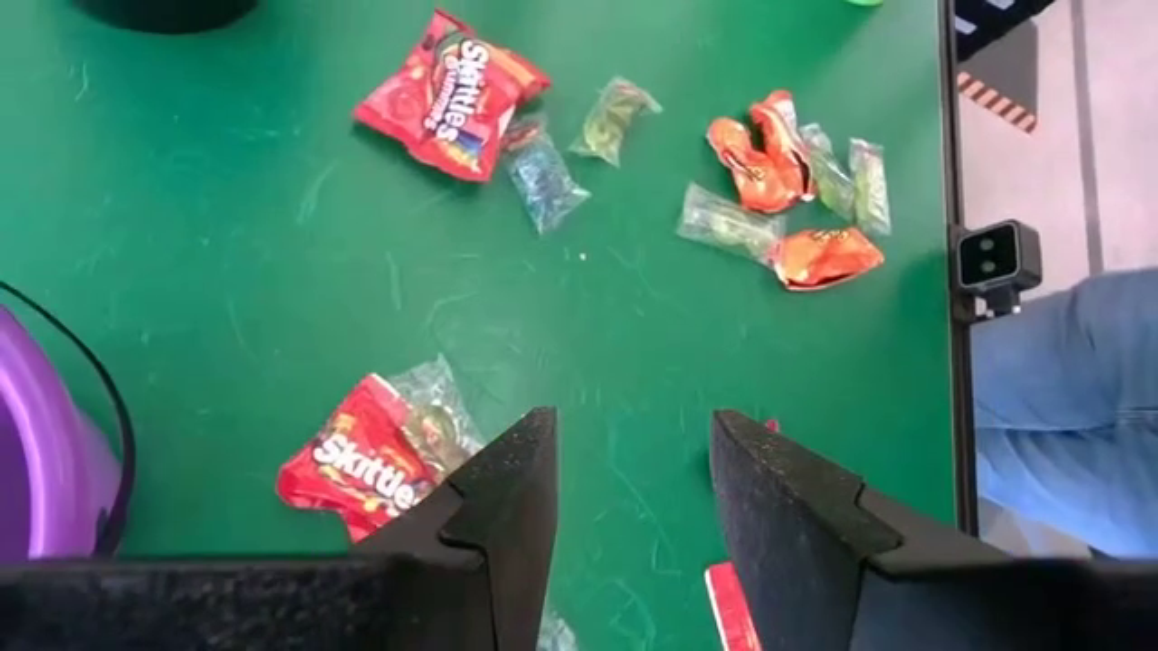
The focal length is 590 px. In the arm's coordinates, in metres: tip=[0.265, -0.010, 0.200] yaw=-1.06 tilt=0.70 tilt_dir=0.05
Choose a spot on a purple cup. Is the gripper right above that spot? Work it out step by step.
Purple cup: pixel (58, 462)
Spot straight below the gripper: (466, 470)
Error right in the picture: about -0.115 m
Error up in the picture: about -0.003 m
Picture right, in the arm's axes = (cos(yaw), sin(yaw)) = (cos(-1.06), sin(-1.06)) = (0.489, -0.872)
Picture up, in the arm's axes = (-sin(yaw), cos(yaw)) = (0.872, 0.489)
Move = error right * picture right + error up * picture up = -0.115 * (0.489, -0.872) + (-0.003) * (0.872, 0.489) = (-0.059, 0.099) m
New position = tip + move = (0.265, -0.010) + (-0.059, 0.099) = (0.206, 0.089) m
Length of the move = sqrt((-0.059)^2 + 0.099^2) = 0.115 m
Lined up (within 0.02 m)? 0.115 >= 0.02, so no
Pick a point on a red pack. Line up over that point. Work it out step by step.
Red pack: pixel (355, 472)
Spot straight below the gripper: (466, 470)
Error right in the picture: about -0.052 m
Error up in the picture: about -0.002 m
Picture right, in the arm's axes = (cos(yaw), sin(yaw)) = (cos(-1.06), sin(-1.06)) = (0.489, -0.872)
Picture up, in the arm's axes = (-sin(yaw), cos(yaw)) = (0.872, 0.489)
Move = error right * picture right + error up * picture up = -0.052 * (0.489, -0.872) + (-0.002) * (0.872, 0.489) = (-0.027, 0.044) m
New position = tip + move = (0.265, -0.010) + (-0.027, 0.044) = (0.238, 0.034) m
Length of the move = sqrt((-0.027)^2 + 0.044^2) = 0.052 m
Lined up already (within 0.02 m)? 0.052 >= 0.02, so no
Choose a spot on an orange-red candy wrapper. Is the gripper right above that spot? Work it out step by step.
Orange-red candy wrapper: pixel (440, 107)
Spot straight below the gripper: (466, 470)
Error right in the picture: about -0.026 m
Error up in the picture: about 0.192 m
Picture right, in the arm's axes = (cos(yaw), sin(yaw)) = (cos(-1.06), sin(-1.06)) = (0.489, -0.872)
Picture up, in the arm's axes = (-sin(yaw), cos(yaw)) = (0.872, 0.489)
Move = error right * picture right + error up * picture up = -0.026 * (0.489, -0.872) + 0.192 * (0.872, 0.489) = (0.155, 0.117) m
New position = tip + move = (0.265, -0.010) + (0.155, 0.117) = (0.420, 0.107) m
Length of the move = sqrt(0.155^2 + 0.117^2) = 0.194 m
Lined up (within 0.02 m)? 0.194 >= 0.02, so no
